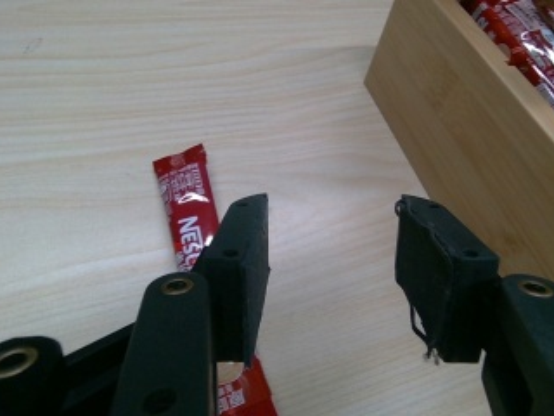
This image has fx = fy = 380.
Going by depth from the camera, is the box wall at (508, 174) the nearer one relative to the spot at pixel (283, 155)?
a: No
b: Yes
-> b: Yes
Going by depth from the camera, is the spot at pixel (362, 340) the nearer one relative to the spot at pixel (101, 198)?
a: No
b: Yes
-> b: Yes
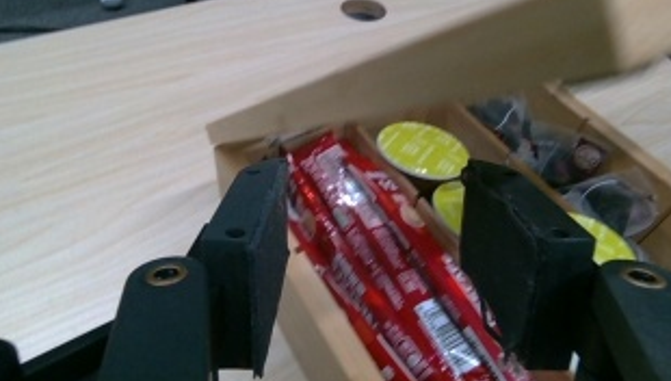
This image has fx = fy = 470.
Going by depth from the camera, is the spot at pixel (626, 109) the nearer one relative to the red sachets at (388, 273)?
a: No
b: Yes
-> a: No
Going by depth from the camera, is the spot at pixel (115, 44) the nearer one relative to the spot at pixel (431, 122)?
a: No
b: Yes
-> a: No
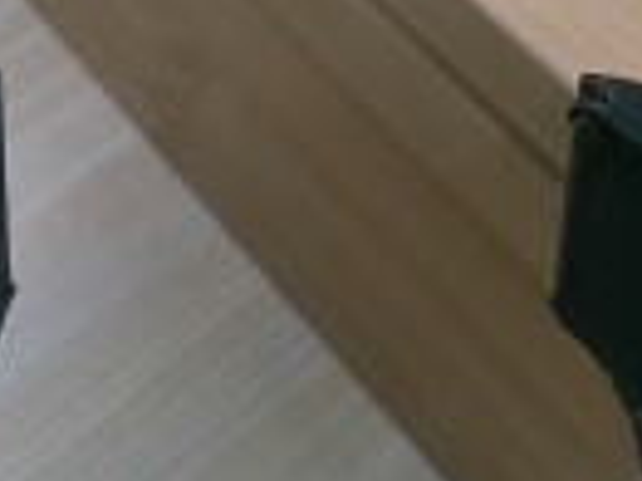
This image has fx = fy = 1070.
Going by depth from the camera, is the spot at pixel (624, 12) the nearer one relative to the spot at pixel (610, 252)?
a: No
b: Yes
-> a: No
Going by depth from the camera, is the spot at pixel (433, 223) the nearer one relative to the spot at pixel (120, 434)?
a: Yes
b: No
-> a: Yes
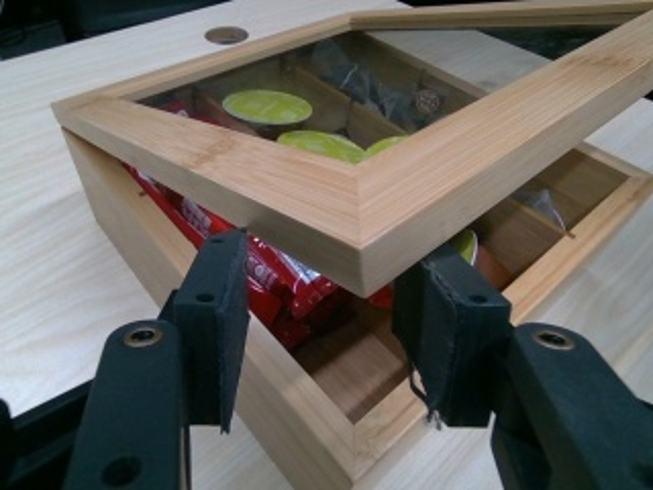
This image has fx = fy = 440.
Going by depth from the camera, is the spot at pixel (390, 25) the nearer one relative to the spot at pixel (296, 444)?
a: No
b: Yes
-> a: No
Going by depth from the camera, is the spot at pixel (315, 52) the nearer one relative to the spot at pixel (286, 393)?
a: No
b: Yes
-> a: No
